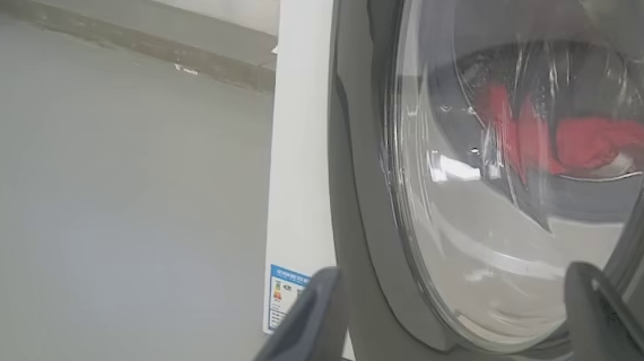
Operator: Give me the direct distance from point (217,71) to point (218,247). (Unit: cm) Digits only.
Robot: 60.0
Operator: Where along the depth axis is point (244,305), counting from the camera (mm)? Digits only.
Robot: 752
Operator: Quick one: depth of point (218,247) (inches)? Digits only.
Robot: 33.1
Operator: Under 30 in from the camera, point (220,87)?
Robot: no
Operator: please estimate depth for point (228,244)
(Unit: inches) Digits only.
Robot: 33.6
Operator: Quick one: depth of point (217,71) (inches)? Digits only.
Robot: 52.4
